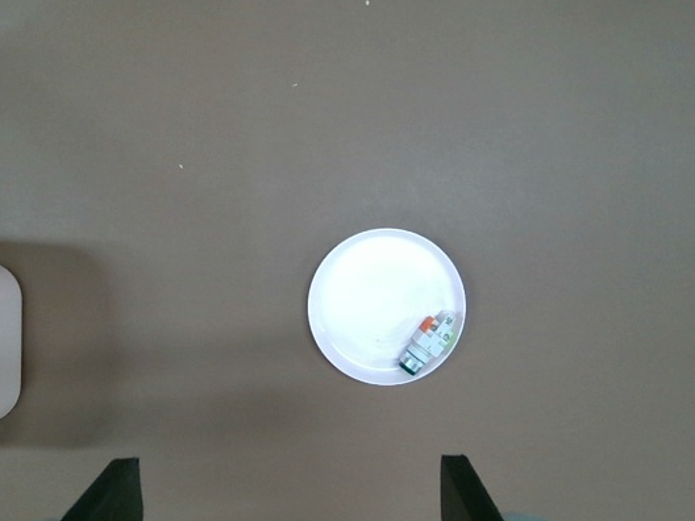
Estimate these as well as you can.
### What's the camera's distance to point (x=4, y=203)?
From where the picture was taken, point (x=4, y=203) is about 603 mm away.

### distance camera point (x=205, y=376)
The distance from the camera to point (x=205, y=376) is 611 mm.

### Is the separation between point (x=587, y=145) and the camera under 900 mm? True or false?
true

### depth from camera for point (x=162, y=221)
Point (x=162, y=221) sits 609 mm from the camera.

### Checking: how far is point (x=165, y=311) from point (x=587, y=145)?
From point (x=165, y=311) to point (x=587, y=145) it is 545 mm.

